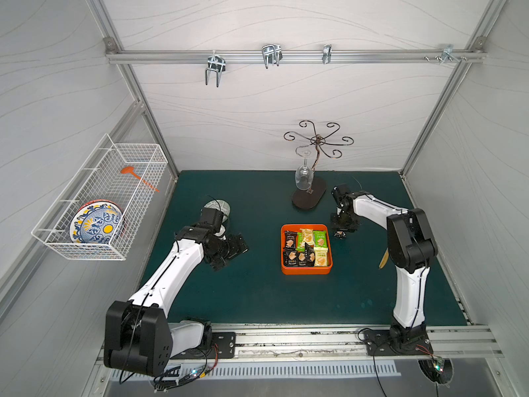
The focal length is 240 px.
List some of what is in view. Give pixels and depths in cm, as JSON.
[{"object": "green cookie packet", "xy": [319, 237], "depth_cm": 96.7}, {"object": "black cookie packet in box", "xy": [290, 256], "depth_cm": 90.7}, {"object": "metal glass holder stand", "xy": [319, 185], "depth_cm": 111.2}, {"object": "black cookie packet", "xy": [309, 249], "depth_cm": 92.1}, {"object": "colourful patterned plate", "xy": [108, 226], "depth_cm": 63.5}, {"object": "clear wine glass", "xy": [303, 177], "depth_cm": 94.7}]
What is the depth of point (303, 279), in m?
0.906
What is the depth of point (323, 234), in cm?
97.5
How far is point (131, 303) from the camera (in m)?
0.422
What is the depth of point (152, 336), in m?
0.397
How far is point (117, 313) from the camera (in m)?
0.404
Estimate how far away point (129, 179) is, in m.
0.777
